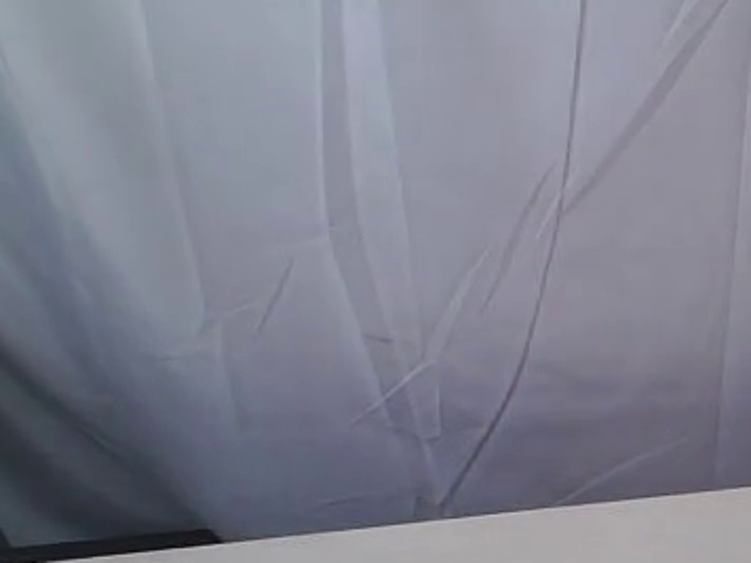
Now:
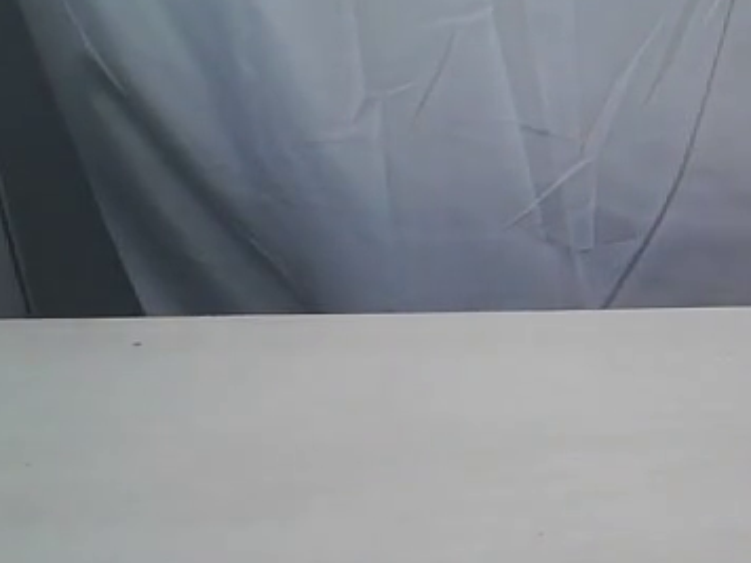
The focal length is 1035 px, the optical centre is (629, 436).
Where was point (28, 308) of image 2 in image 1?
out of view
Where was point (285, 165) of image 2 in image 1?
[128, 375]
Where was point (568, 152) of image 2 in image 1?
[411, 356]
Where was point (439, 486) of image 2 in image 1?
out of view
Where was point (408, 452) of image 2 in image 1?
out of view
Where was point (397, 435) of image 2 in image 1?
out of view
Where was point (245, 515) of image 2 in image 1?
out of view
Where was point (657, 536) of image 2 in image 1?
out of view
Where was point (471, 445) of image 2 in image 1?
out of view
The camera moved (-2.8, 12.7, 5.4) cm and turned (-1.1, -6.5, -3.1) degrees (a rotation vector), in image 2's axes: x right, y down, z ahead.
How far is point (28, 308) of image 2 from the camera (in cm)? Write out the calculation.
In image 1: out of view, so can't triangulate
Estimated depth ≈ 102.9 cm
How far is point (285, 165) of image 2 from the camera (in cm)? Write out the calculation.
In image 1: (128, 375)
Lens distortion: small
With the camera's turn undone = (128, 375) rotated by (1.1, 6.5, 3.1) degrees = (270, 336)
Shift in y = 336 - 165 = 171 px
Pixels from centre = 336 - 436 = -100 px
Depth = (focal length * move down - pixels from centre * move ahead) / shift = (1035 * 12.7 - (-100) * 5.4) / 171 = (13144.5 - (-540)) / 171 = 13684.5 / 171 = 80.0 cm
